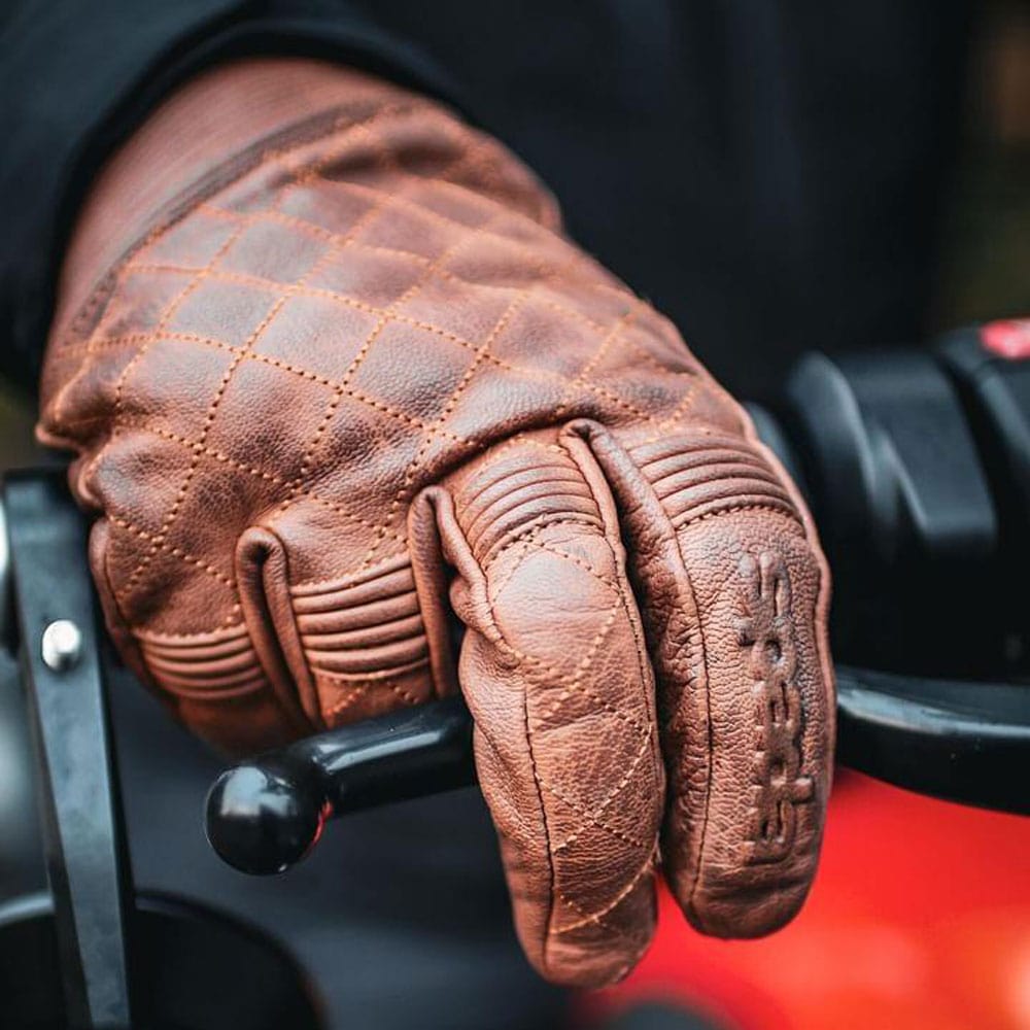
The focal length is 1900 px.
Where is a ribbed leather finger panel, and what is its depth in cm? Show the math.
Position in the image: (709, 477)
Edge pixels: (634, 460), (789, 495)
Apparent size = √((789 − 634)² + (495 − 460)²) = 159 px
Physical size ≈ 2.8 cm
Distance = focal length × physical size ÷ apparent size = 1900 × 2.8 ÷ 159 = 33.5 cm
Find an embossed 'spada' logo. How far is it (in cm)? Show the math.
Position in the image: (771, 709)
Edge pixels: (765, 551), (778, 860)
Apparent size = √((778 − 765)² + (860 − 551)²) = 309 px
Physical size ≈ 5.2 cm
Distance = focal length × physical size ÷ apparent size = 1900 × 5.2 ÷ 309 = 32.0 cm
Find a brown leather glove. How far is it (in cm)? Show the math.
Position in the image: (422, 462)
Edge pixels: (126, 147), (799, 901)
Apparent size = √((799 − 126)² + (901 − 147)²) = 1011 px
Physical size ≈ 17.7 cm
Distance = focal length × physical size ÷ apparent size = 1900 × 17.7 ÷ 1011 = 33.3 cm
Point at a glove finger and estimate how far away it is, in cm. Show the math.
Position in the image: (556, 701)
Edge pixels: (519, 442), (597, 982)
Apparent size = √((597 − 519)² + (982 − 442)²) = 546 px
Physical size ≈ 9.1 cm
Distance = focal length × physical size ÷ apparent size = 1900 × 9.1 ÷ 546 = 31.7 cm
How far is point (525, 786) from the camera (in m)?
0.314
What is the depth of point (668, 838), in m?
0.333
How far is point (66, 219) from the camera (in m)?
0.380
